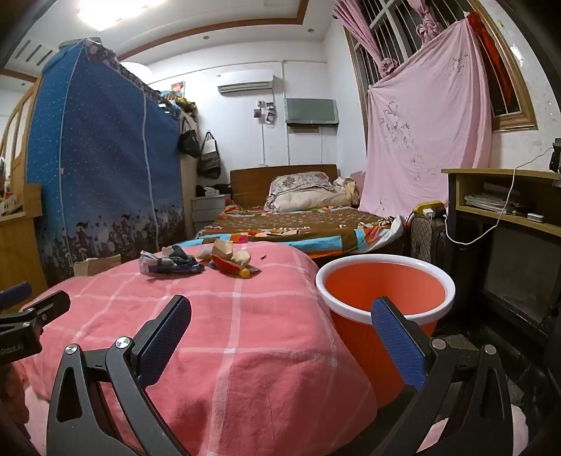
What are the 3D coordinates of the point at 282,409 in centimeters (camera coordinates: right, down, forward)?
(0.3, 12.8, 11.9)

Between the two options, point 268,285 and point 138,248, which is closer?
point 268,285

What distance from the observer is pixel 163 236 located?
4.982 ft

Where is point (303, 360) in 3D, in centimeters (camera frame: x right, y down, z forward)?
(2.2, 11.2, 16.9)

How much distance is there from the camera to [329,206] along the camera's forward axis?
2267 mm

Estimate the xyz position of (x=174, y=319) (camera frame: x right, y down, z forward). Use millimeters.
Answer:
(-49, 40, 87)

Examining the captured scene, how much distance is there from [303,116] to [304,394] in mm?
3029

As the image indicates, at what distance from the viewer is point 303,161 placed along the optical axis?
9.245 feet

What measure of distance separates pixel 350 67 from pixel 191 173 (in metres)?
2.311

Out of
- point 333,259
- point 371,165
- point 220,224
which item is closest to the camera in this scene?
point 333,259

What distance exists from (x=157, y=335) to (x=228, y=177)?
9.591ft

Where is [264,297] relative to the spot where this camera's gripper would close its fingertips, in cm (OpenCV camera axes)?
(-1.8, 4.3, 13.4)

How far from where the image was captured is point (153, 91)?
128.1 cm

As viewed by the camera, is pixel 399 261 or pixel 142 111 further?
pixel 142 111

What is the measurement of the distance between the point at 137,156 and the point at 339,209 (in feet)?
6.069

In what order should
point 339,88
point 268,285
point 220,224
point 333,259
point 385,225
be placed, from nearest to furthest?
point 268,285, point 333,259, point 385,225, point 220,224, point 339,88

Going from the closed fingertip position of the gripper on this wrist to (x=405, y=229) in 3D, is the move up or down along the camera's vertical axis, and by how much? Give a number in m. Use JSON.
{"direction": "up", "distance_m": 0.057}

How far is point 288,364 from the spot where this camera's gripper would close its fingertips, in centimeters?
8.1

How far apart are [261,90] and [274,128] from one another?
64.8 centimetres

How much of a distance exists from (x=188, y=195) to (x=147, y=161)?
0.994 m

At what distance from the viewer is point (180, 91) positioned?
2.490 m

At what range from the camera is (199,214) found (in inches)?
93.92

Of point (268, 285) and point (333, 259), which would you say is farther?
point (333, 259)

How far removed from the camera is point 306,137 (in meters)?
2.755

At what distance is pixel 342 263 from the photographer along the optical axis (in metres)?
0.471

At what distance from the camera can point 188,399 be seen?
0.358ft

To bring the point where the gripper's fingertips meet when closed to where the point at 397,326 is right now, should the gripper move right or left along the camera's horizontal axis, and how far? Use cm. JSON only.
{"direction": "right", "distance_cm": 5.1}
